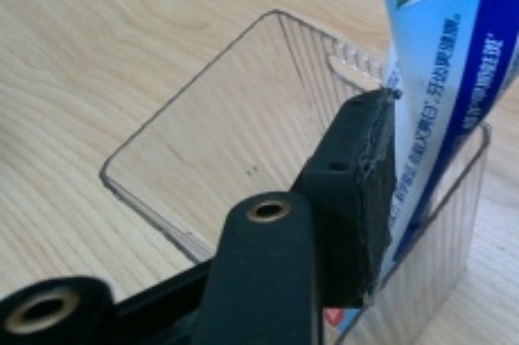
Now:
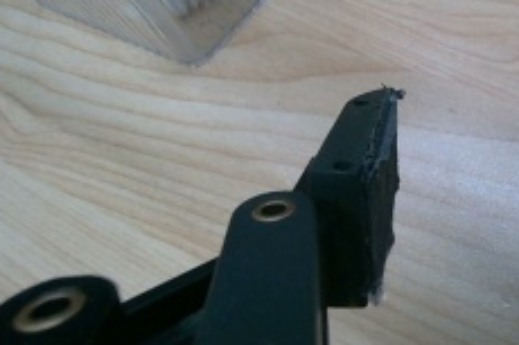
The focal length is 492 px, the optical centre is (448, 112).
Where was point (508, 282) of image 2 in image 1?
out of view
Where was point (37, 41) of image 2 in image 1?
hidden
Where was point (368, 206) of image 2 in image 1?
on the gripper
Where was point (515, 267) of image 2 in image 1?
out of view
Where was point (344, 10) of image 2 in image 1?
out of view
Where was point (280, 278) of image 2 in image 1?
on the gripper
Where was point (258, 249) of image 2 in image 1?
on the gripper
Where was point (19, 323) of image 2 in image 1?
on the gripper
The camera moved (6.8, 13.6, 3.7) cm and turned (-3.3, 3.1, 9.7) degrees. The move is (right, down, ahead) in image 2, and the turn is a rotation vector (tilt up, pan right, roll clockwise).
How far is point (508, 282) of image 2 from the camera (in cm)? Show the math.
Match in image 1: out of view, so can't triangulate
Depth by eye ≈ 13.4 cm
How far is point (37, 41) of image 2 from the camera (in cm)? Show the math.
Match in image 1: hidden, so can't triangulate
Depth by eye ≈ 20.2 cm
